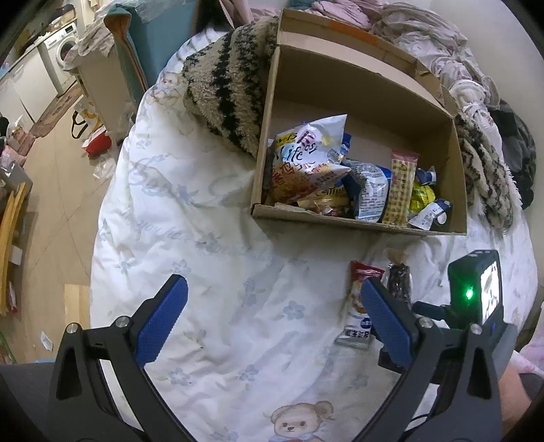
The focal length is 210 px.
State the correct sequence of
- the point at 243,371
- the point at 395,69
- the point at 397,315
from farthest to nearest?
the point at 395,69 → the point at 243,371 → the point at 397,315

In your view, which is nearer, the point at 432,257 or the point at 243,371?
the point at 243,371

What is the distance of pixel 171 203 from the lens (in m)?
0.24

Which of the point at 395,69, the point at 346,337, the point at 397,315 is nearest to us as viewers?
the point at 397,315

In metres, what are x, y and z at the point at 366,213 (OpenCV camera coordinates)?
(0.103, -0.005, 0.216)

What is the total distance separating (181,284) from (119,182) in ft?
0.82

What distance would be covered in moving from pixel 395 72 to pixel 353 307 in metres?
0.37

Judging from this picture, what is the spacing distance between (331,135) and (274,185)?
7.5cm

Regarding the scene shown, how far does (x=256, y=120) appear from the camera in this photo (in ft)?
0.83

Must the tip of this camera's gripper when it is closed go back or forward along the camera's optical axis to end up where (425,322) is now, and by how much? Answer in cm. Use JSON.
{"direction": "back", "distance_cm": 7.1}

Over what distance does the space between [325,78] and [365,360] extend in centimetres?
35.3

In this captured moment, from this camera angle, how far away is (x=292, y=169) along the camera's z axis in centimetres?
16.7

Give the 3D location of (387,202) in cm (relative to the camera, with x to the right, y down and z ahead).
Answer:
(13.9, -1.9, 22.8)

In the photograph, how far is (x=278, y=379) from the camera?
0.17 meters

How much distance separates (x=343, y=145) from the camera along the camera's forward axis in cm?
23.4

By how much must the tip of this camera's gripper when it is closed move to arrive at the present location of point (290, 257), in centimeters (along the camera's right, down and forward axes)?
(1.9, 1.0, 10.4)

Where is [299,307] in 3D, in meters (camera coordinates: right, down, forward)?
(0.028, 0.098, 0.214)

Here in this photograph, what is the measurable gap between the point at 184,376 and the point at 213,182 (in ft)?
0.78

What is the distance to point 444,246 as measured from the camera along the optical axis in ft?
0.88

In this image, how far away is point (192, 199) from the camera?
246 millimetres

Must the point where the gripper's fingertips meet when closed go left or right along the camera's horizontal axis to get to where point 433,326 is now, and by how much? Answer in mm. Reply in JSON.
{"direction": "right", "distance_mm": 63}

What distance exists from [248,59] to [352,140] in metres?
0.20

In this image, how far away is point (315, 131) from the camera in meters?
0.18

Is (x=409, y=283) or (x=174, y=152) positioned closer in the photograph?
(x=409, y=283)

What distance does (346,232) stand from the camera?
25.7 cm

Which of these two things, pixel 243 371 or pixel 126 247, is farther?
pixel 126 247

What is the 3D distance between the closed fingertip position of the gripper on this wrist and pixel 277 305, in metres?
0.10
